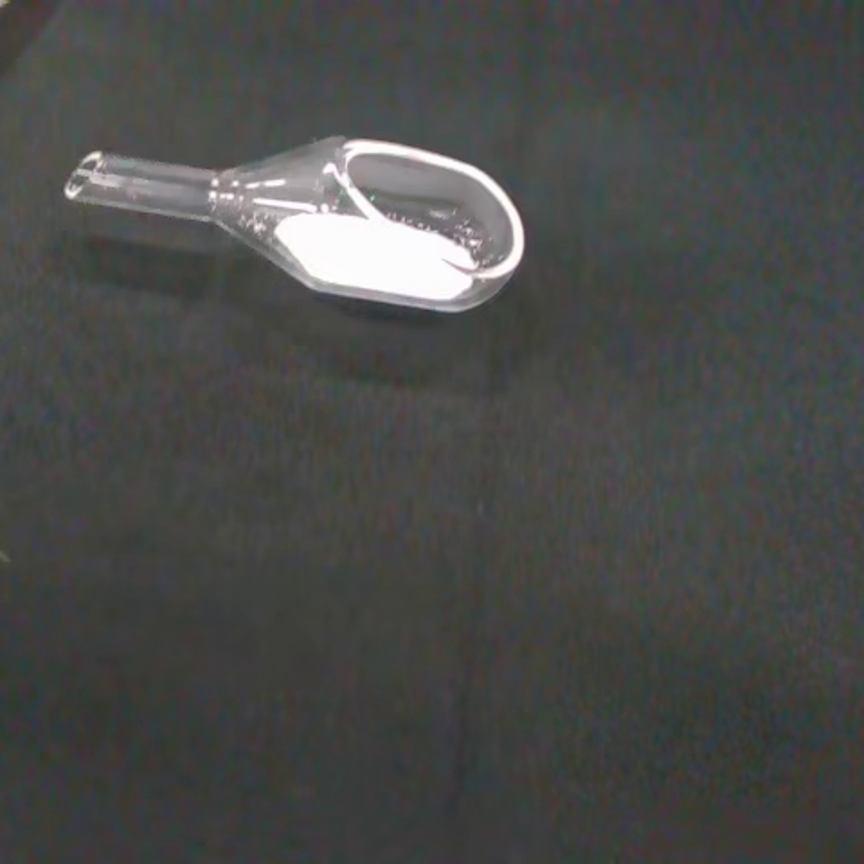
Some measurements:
Camera-to-white powder range? -> 26.2 cm
Guess the length of the white powder. -> 4.4 cm
Can the hand, opened 4 cm, get around the white powder? Yes or no? -> Yes
